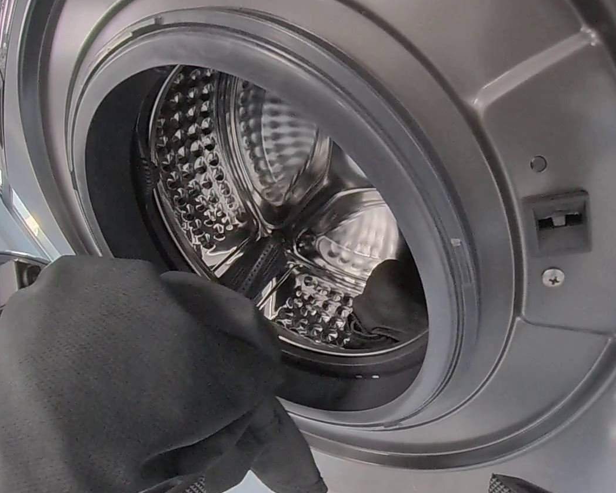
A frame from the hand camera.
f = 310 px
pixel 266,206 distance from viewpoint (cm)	58
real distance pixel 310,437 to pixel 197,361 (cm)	25
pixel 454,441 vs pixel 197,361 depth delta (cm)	6
